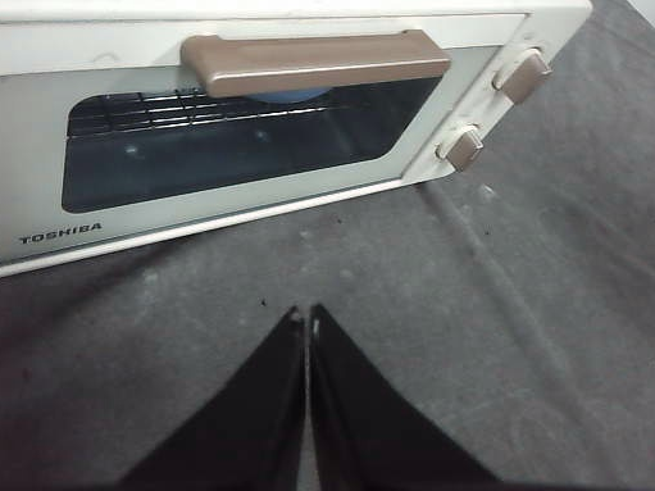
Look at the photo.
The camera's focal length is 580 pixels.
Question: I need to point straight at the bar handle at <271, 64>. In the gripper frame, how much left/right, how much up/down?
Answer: Go 1.7 cm left and 3.3 cm up.

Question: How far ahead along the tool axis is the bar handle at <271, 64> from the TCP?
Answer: 14.0 cm or so.

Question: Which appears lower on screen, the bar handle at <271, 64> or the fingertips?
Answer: In the photo, the fingertips appear lower than the bar handle at <271, 64>.

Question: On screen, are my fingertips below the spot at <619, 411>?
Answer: No.

